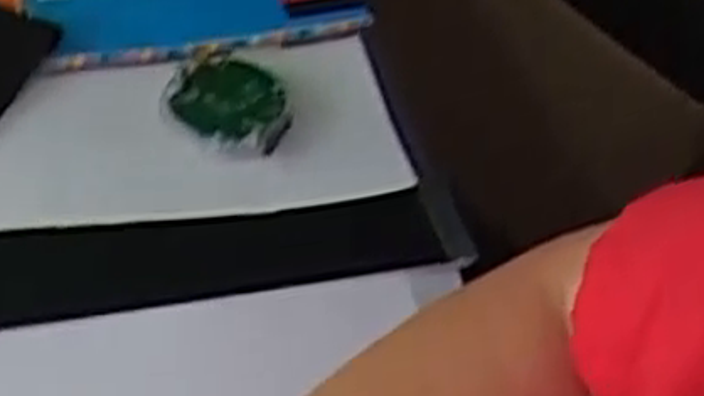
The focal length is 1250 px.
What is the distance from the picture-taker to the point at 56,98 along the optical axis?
0.566 metres

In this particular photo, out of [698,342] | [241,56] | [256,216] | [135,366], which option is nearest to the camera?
[698,342]

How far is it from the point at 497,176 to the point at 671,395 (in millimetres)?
502

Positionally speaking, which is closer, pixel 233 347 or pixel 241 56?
pixel 233 347

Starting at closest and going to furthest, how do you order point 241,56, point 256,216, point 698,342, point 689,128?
1. point 698,342
2. point 256,216
3. point 241,56
4. point 689,128

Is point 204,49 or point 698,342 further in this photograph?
point 204,49

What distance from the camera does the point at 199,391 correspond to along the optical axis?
500 millimetres

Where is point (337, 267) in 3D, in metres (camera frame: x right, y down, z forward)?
(-0.006, 0.029, 0.520)

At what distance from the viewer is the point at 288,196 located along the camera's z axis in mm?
547

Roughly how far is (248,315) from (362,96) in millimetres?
129

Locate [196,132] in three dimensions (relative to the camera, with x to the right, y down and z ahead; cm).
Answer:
(-6.9, -2.9, 55.4)

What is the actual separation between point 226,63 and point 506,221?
36.8 centimetres

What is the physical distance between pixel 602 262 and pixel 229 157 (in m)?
0.184

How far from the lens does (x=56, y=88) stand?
22.40 inches

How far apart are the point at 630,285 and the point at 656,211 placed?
30 mm

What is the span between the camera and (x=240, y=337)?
505 millimetres

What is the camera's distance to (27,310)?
47.7 centimetres

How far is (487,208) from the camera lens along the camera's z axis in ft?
2.983

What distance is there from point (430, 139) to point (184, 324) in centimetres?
40.5

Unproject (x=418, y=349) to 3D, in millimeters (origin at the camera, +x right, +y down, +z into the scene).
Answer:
(23, 53, 443)

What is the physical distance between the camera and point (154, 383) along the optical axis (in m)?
0.492

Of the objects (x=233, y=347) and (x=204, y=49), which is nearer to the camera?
(x=233, y=347)

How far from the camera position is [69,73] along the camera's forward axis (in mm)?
576
